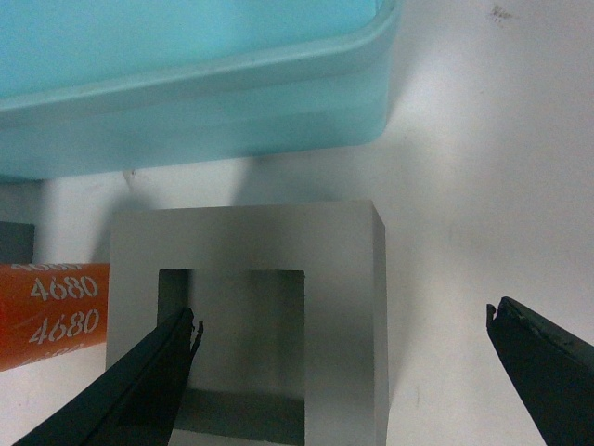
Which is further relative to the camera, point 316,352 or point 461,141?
point 461,141

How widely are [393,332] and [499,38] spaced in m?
0.156

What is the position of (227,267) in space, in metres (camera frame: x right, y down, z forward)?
(-0.022, 0.013, 0.119)

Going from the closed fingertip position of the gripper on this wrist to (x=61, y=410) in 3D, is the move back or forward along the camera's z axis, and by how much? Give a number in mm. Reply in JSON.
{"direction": "back", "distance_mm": 35}

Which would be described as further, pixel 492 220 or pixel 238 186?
pixel 238 186

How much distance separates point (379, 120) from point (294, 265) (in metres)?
0.087

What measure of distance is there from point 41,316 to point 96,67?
17.0cm

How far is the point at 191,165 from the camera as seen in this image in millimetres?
221

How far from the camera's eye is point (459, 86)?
0.185 metres

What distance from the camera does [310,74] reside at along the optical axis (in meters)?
0.107

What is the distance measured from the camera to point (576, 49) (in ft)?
0.567

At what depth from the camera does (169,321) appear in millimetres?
90

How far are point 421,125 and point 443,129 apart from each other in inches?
0.42

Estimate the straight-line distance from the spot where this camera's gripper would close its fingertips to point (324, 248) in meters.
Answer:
0.019

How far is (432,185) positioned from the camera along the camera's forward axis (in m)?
0.185

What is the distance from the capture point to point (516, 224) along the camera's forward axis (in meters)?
0.174

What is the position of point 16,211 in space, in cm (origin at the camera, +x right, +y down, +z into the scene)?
(-19.6, -1.1, 25.5)

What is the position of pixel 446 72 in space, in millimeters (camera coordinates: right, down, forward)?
(76, -79, 187)

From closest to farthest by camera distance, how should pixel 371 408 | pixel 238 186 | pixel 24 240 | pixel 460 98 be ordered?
1. pixel 371 408
2. pixel 460 98
3. pixel 238 186
4. pixel 24 240

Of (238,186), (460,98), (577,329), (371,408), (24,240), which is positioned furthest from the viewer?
(24,240)

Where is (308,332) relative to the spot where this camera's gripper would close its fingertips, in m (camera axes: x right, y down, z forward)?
(-0.005, 0.008, 0.008)

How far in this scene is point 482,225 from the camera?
7.00 inches

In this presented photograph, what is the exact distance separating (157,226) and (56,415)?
71mm

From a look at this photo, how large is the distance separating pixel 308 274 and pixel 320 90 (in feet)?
0.191

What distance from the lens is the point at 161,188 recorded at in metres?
0.226

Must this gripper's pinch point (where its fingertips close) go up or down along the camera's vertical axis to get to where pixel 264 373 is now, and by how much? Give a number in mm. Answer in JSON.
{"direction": "down", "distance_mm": 28}
